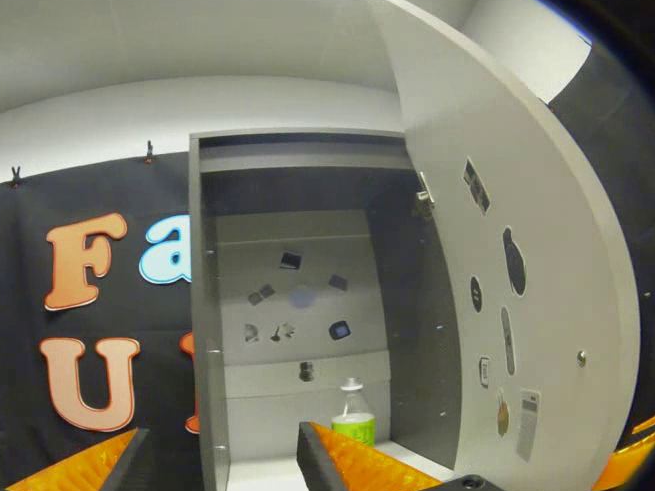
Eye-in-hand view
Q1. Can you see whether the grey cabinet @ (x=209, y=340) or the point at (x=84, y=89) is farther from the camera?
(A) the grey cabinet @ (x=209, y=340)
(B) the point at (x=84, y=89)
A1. (B)

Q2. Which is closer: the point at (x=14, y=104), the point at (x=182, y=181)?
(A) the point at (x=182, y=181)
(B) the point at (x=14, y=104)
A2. (A)

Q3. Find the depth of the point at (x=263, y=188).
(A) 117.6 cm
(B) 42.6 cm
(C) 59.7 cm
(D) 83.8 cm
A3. (C)

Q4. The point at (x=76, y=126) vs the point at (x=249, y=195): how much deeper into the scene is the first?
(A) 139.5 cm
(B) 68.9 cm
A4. (B)

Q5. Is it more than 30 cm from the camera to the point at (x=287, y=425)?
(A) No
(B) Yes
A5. (B)

